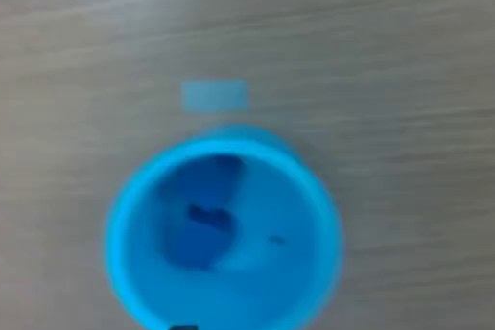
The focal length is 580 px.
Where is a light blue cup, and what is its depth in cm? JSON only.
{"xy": [223, 235], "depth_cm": 31.3}
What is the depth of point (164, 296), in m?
0.28
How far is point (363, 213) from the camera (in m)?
0.32
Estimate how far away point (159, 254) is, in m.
0.30
